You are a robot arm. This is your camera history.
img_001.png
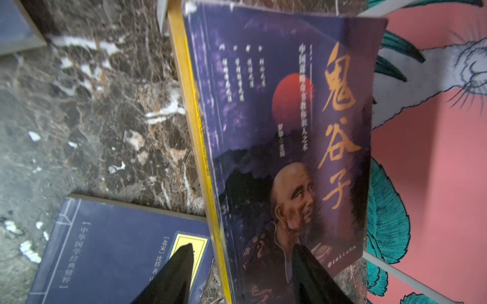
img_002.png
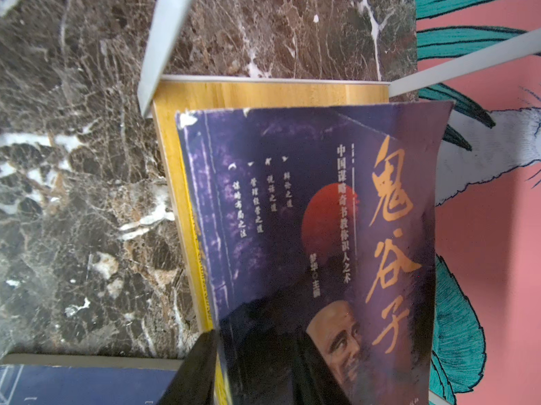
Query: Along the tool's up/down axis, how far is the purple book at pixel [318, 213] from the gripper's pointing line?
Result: up 3.7 centimeters
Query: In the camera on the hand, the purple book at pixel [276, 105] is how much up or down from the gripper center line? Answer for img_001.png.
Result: up 6.5 centimeters
